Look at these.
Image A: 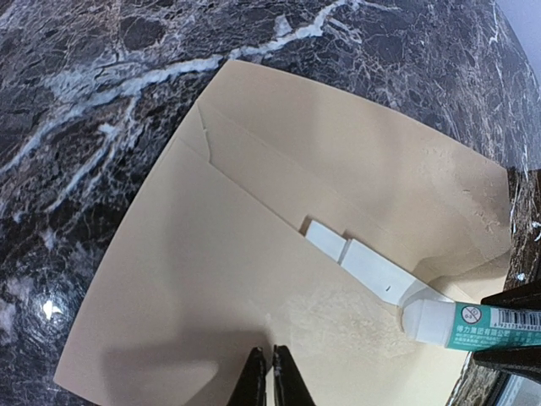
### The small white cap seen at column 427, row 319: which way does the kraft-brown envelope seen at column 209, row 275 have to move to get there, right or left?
right

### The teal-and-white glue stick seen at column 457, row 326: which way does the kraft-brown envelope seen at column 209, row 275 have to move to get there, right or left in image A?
right

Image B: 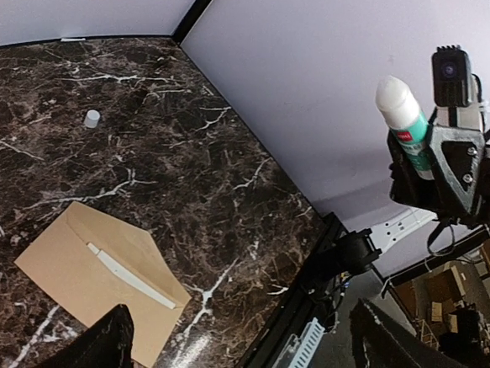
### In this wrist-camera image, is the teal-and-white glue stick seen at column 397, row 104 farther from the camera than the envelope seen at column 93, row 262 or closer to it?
closer

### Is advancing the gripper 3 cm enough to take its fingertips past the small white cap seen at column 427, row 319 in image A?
yes

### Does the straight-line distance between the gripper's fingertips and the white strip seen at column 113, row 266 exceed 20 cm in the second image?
yes

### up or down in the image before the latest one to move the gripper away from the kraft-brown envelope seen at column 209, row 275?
down

